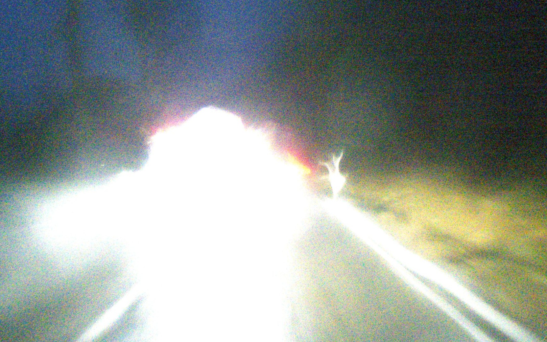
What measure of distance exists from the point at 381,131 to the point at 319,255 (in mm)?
23240

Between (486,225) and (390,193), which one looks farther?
(390,193)

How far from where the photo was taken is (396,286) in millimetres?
6913

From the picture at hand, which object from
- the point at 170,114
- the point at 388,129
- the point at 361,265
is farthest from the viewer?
the point at 170,114

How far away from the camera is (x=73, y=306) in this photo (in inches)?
231

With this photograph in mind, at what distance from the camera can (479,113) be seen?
19.9 meters

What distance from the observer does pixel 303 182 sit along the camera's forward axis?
26581 mm

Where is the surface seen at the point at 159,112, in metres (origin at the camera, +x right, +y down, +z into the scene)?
(-9.24, -4.51, 44.26)

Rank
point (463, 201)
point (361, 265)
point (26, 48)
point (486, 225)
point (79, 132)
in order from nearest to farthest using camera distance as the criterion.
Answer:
point (361, 265)
point (486, 225)
point (463, 201)
point (26, 48)
point (79, 132)

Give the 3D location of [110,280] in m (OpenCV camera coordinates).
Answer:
(-2.05, 1.31, 6.93)

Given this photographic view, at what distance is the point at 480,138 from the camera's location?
17.2 meters

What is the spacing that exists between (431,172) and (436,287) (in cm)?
1147

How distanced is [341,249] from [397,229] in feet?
4.82

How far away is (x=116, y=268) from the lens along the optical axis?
7710 mm

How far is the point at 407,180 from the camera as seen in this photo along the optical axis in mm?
18924

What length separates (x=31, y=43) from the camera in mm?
23202

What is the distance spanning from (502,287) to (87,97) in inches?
927

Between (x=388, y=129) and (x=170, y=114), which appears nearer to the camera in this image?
(x=388, y=129)

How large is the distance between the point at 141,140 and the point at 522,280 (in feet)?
129

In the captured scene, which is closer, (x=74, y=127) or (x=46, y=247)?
(x=46, y=247)

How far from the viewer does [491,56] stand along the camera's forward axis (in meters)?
21.0

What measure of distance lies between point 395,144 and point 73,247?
19.0 m

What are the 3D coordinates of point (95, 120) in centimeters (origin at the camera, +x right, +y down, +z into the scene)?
(-855, -230, 2637)
